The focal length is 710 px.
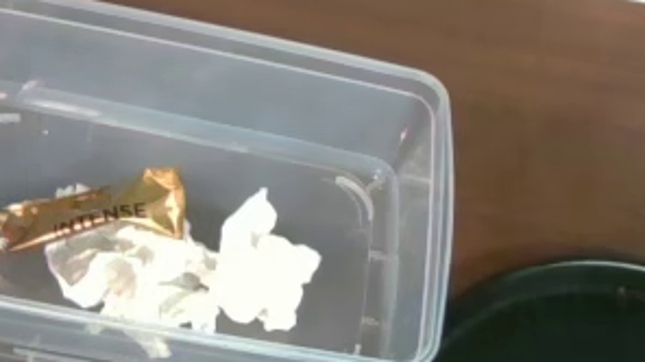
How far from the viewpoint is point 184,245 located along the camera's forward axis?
1.332 feet

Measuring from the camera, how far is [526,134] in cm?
55.3

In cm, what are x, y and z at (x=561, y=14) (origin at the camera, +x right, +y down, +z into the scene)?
(21.0, -14.5, 63.3)

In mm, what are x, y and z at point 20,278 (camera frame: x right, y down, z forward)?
(-175, 57, 408)

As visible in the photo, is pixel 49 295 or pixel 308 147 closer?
pixel 49 295

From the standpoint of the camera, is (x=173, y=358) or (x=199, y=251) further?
(x=199, y=251)

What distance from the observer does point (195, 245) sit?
0.408 metres

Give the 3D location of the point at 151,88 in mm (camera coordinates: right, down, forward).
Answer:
(-112, -60, 470)

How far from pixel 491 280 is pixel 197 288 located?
0.617 feet

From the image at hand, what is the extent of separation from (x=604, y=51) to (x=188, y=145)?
36.8cm

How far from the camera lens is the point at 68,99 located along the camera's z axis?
48.5cm

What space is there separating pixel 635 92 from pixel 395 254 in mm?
287

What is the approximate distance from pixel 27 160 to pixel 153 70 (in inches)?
4.06

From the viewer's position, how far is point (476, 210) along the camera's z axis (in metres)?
0.507

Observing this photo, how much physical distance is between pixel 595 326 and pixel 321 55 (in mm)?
255

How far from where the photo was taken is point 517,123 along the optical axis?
21.98 inches

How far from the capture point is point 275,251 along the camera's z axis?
40.9 cm

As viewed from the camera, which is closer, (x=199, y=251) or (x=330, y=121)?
(x=199, y=251)

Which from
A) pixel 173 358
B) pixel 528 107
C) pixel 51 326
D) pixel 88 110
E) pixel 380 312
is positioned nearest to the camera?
pixel 51 326

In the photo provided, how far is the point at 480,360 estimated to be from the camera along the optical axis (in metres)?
0.442

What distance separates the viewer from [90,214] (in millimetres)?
406

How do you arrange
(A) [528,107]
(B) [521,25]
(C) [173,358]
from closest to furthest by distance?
(C) [173,358] < (A) [528,107] < (B) [521,25]

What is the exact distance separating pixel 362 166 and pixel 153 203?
0.510 ft
